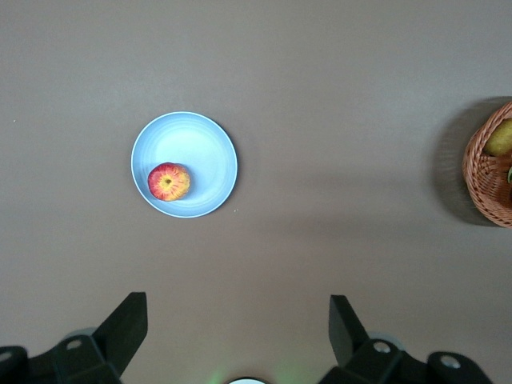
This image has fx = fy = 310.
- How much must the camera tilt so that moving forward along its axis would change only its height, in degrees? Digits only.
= 11
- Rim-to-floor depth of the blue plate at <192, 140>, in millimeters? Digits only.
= 20
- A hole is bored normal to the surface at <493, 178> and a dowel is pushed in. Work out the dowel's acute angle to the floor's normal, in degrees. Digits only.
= 4
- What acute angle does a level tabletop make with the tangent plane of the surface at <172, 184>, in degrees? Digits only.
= 7
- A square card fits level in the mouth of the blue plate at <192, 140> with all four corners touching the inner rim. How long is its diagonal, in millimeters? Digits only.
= 187
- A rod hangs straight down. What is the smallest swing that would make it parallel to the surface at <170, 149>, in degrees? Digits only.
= 89
